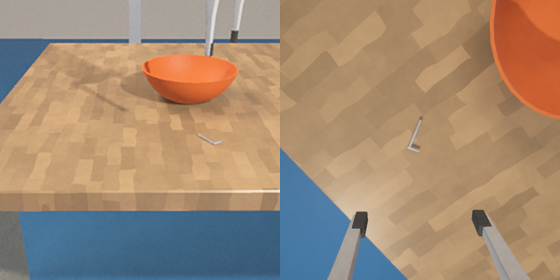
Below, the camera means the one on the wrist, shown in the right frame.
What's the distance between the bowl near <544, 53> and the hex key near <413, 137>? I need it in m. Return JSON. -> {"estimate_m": 0.158}
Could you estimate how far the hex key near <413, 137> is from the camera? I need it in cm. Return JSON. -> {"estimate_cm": 28.9}
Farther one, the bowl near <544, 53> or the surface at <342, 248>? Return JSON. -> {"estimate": "bowl near <544, 53>"}
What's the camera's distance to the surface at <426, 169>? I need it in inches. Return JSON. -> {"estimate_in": 12.0}
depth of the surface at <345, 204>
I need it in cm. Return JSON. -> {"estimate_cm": 31.0}
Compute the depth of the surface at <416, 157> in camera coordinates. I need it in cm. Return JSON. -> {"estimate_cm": 30.0}
